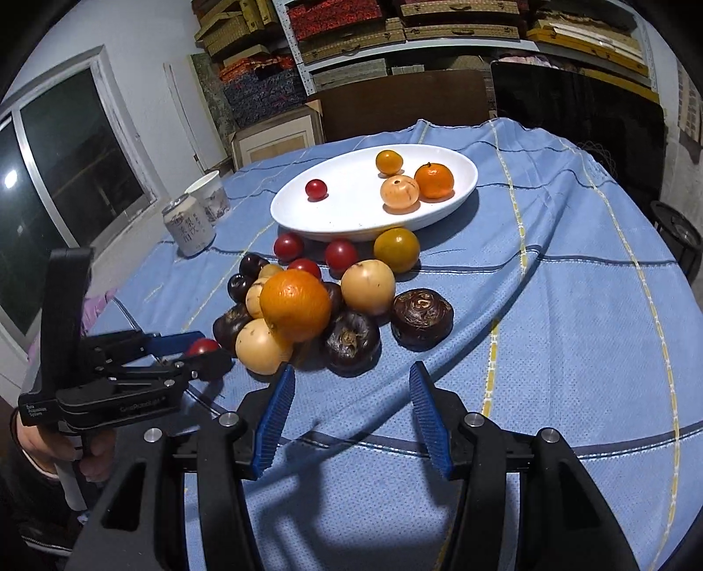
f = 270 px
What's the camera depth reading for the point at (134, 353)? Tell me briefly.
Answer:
Roughly 163 mm from the viewpoint.
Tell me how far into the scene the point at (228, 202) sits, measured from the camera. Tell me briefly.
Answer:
The camera is 435 mm from the point at (228, 202).
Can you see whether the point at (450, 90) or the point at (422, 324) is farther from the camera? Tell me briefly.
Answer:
The point at (450, 90) is deeper.
